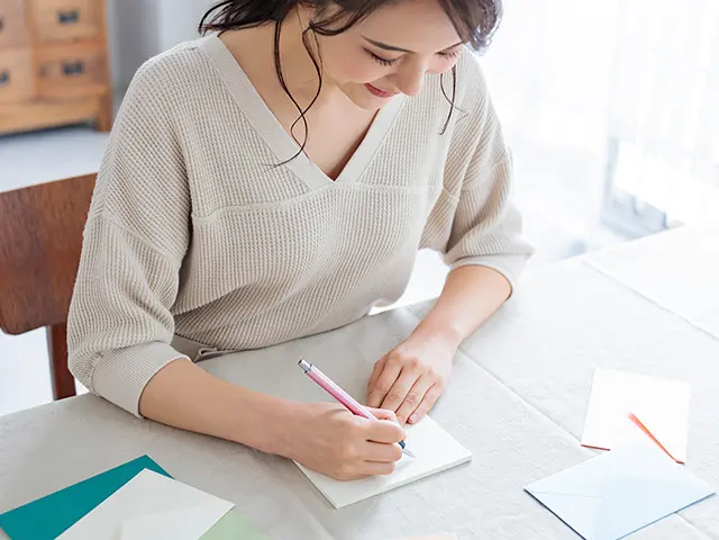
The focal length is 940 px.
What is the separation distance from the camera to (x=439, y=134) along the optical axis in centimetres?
128

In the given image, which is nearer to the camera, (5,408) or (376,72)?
(376,72)

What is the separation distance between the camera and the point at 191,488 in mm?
924

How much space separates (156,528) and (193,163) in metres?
0.41

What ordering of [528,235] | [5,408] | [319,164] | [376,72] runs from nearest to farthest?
[376,72] < [319,164] < [5,408] < [528,235]

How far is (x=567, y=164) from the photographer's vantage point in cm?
277

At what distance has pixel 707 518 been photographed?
0.92 meters

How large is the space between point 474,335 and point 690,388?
0.89ft

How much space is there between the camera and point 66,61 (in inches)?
141

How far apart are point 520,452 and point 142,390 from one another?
1.35 ft

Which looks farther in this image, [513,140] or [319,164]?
[513,140]

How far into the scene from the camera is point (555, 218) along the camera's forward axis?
295 centimetres

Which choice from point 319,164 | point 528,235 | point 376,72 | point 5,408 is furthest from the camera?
point 528,235

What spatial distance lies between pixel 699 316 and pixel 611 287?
125 millimetres

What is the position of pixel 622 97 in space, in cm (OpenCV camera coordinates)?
(69, -45, 248)

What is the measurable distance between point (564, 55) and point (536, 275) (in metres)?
1.42

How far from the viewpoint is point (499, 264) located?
1.32 m

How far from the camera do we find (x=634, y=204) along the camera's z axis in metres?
2.67

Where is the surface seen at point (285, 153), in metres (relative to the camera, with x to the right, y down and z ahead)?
(-0.09, -0.14, 1.12)

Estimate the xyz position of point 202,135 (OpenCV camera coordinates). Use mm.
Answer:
(-179, -154, 1078)

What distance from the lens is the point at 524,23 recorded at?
2.72 metres

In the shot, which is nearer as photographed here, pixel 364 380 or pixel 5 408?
pixel 364 380

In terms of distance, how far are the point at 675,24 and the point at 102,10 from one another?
2.19 m
